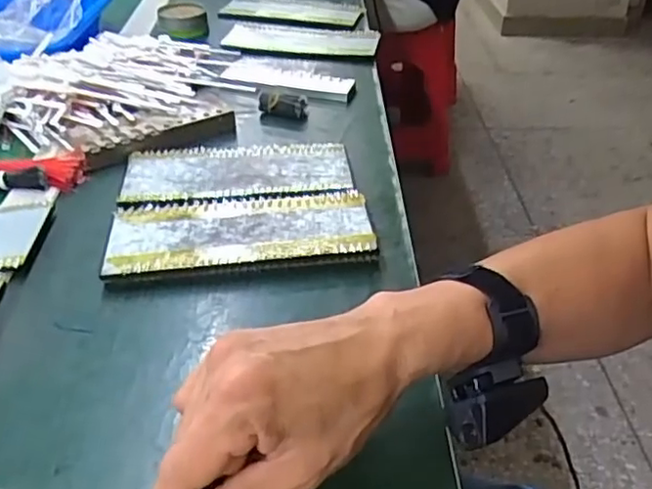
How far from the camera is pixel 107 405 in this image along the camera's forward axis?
0.394 meters

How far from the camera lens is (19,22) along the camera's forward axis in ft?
2.355

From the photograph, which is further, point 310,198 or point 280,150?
point 280,150

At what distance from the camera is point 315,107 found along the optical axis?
70.2cm

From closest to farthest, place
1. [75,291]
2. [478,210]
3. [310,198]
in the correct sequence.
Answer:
[75,291] → [310,198] → [478,210]

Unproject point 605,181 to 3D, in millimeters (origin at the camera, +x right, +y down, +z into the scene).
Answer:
(947, -214, 2057)

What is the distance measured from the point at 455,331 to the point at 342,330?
0.061 meters

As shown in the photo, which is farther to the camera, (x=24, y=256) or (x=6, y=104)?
(x=6, y=104)

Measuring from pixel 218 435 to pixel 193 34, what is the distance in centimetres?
69.0

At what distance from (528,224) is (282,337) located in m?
1.639

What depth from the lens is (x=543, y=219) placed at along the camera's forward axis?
6.059 feet

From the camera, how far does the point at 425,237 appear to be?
175.9cm

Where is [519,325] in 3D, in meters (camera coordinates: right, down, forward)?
(0.110, 0.046, 0.348)

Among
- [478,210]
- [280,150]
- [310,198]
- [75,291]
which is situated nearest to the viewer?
[75,291]

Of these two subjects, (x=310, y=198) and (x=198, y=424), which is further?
(x=310, y=198)

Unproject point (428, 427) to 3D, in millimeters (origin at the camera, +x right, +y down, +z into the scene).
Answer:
(59, 106, 358)

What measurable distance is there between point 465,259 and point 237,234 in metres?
1.300

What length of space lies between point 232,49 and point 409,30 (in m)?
1.055

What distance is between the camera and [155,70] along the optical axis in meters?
0.705

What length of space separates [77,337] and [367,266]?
0.204 meters

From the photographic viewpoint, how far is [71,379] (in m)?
0.411

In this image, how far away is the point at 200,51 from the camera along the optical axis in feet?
2.543

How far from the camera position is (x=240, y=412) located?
275mm
